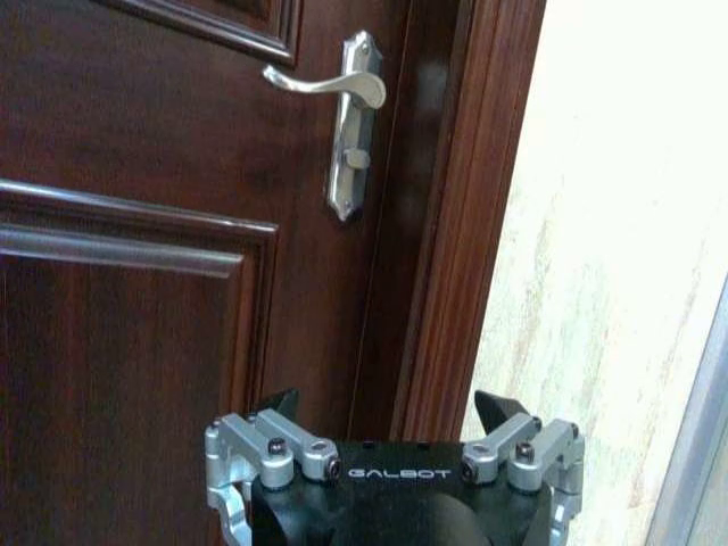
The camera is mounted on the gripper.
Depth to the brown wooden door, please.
About 37.0 cm from the camera.
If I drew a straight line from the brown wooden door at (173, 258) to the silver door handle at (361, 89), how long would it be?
Estimated: 22.6 cm.
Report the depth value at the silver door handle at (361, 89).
The silver door handle at (361, 89) sits about 35.7 cm away.
